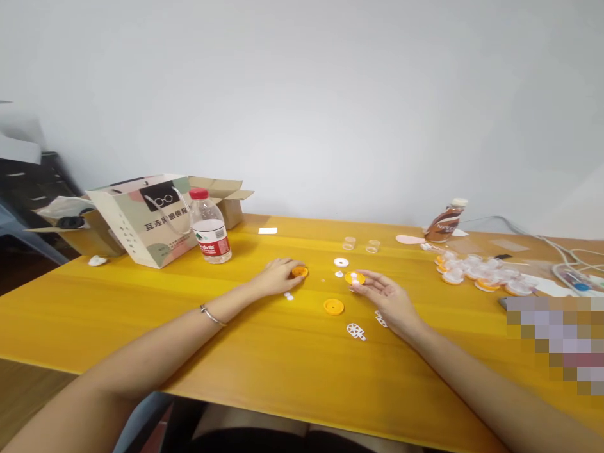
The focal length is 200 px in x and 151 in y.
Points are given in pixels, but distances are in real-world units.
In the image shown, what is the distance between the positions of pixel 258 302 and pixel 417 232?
0.552 meters

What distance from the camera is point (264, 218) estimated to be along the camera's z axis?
72.8 centimetres

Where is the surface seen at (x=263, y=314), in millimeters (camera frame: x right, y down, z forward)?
(-65, 198, 337)

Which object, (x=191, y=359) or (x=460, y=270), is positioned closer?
(x=191, y=359)

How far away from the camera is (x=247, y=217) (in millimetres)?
724

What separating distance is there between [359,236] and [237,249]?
0.357 metres

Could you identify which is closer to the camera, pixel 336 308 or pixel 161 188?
pixel 336 308

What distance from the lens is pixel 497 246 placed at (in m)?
0.598

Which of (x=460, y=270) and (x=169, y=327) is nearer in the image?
(x=169, y=327)

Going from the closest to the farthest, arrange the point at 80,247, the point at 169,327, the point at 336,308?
the point at 169,327 → the point at 336,308 → the point at 80,247

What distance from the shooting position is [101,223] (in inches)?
16.66

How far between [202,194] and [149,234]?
0.524ft

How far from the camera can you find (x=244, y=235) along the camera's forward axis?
0.597 meters

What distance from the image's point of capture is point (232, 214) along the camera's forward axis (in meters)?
0.615

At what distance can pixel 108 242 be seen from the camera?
453mm

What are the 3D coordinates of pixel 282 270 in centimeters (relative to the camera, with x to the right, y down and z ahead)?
(-3.7, 10.8, 37.1)

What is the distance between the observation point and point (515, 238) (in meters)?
0.648

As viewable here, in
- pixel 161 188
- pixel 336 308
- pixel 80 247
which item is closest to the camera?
pixel 336 308

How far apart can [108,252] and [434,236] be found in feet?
2.820

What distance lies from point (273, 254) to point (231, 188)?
32.9cm

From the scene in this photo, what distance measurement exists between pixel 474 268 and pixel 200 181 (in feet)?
2.650

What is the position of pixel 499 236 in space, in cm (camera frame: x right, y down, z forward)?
(61.4, 4.2, 65.7)

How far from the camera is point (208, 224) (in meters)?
0.417
